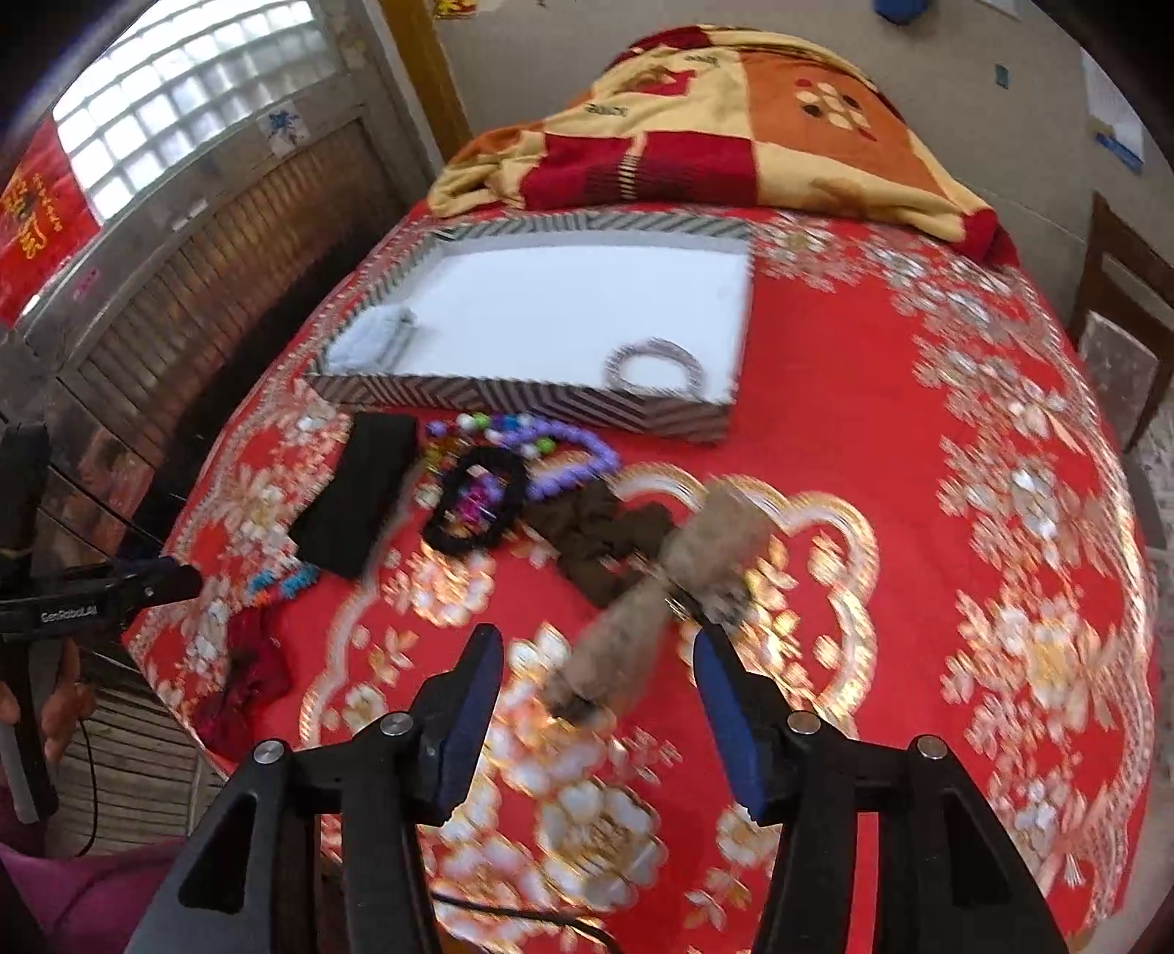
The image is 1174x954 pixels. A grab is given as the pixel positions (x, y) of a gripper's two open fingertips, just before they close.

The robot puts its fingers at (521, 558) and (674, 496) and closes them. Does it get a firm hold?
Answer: Yes

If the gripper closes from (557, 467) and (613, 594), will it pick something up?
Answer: No

